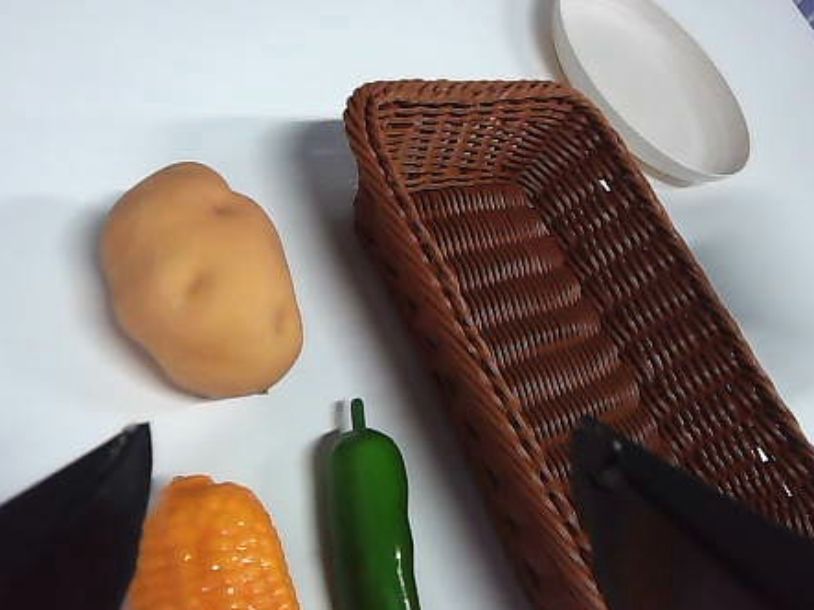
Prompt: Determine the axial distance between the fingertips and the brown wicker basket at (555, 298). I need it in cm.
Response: 31.1

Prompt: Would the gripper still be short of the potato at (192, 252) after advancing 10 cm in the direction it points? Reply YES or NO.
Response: YES

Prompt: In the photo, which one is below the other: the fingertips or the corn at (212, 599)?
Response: the corn at (212, 599)

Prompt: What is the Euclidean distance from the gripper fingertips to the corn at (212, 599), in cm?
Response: 14.0

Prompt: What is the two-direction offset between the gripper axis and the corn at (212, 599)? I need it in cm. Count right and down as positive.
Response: [-4.4, 10.3]

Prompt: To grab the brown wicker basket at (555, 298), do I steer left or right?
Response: right

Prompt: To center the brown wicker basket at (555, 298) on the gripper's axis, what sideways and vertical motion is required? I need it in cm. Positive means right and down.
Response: [10.6, 9.8]

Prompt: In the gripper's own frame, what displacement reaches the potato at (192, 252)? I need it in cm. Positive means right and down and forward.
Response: [-6.0, 2.1, 16.1]

